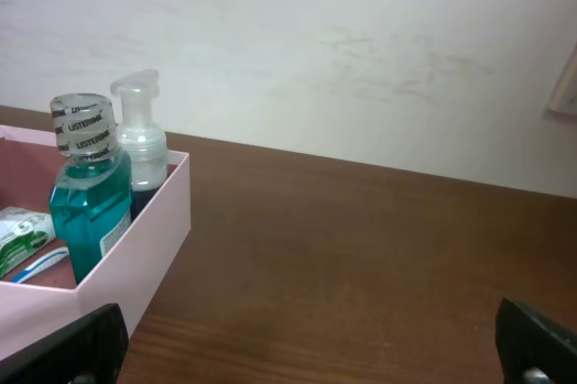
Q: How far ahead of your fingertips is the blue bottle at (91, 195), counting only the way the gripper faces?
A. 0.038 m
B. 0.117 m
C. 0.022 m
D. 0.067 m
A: B
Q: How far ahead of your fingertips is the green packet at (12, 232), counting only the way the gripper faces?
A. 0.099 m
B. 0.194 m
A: B
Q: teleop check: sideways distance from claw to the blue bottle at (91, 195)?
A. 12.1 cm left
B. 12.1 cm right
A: A
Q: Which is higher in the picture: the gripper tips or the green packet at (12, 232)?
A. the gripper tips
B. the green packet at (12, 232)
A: B
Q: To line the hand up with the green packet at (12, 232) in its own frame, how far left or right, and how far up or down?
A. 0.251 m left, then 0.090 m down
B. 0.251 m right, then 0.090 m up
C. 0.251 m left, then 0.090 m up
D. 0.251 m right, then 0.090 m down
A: A
